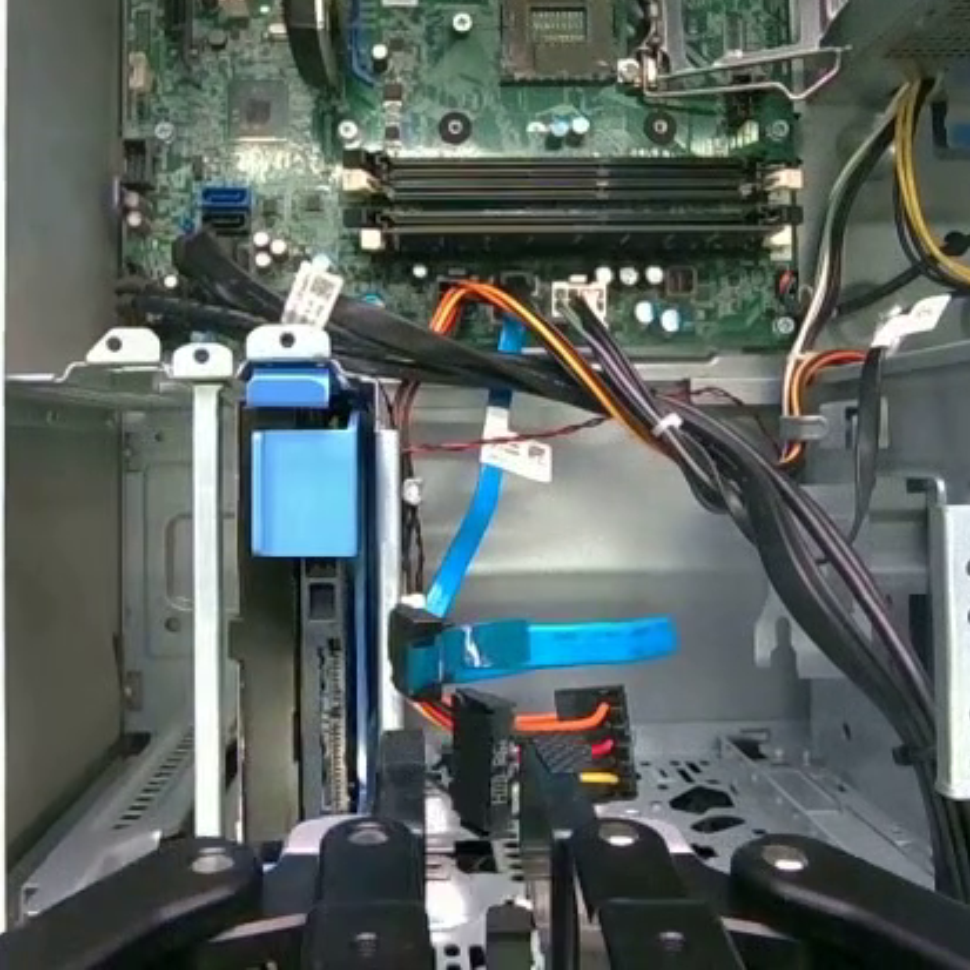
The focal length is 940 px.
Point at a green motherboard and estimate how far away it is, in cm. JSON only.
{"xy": [430, 123], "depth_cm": 33.9}
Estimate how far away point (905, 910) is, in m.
0.097
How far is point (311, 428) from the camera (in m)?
0.199
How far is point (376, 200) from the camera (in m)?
0.332
